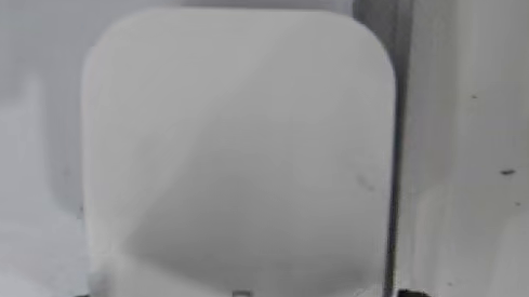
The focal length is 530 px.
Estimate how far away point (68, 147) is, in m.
0.132
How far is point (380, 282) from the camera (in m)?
0.111
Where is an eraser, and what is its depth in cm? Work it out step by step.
Pixel: (238, 172)
Opposite edges: (90, 251), (385, 251)
Size in pixels = 385 − 90 = 295 px
Physical size ≈ 6.0 cm
Depth = focal length × physical size / size in pixels = 530 × 6.0 / 295 = 10.8 cm
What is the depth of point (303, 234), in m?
0.107
